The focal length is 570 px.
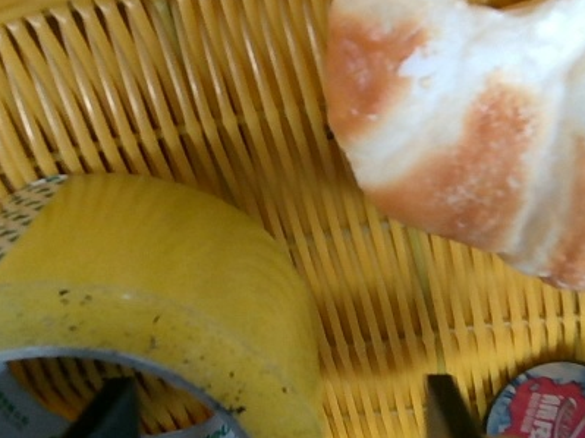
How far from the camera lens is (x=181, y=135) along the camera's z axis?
14.6 centimetres

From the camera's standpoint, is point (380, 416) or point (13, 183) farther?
point (380, 416)

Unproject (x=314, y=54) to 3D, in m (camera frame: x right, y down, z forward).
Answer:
(0.005, -0.039, 0.134)

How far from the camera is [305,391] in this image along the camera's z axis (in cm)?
12.4

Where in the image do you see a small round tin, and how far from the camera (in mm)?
[579, 431], 155 mm

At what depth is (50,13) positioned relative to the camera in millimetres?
130

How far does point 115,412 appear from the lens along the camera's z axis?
140 mm

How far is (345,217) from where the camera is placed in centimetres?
15.8

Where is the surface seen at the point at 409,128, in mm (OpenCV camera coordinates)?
(21, -17, 102)

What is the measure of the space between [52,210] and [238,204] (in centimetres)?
4.7

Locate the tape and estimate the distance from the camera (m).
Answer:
(128, 270), 0.114 m

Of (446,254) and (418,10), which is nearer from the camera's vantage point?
(418,10)

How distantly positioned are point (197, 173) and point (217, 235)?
0.024 meters

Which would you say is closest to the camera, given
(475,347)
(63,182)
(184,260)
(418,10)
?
(418,10)

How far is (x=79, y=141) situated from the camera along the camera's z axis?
14.4cm

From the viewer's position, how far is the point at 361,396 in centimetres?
18.8

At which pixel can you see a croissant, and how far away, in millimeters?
[552, 154], 98 millimeters

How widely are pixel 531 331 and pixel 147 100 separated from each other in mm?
133

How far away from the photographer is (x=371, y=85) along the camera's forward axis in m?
0.101

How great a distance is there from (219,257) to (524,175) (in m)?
0.067
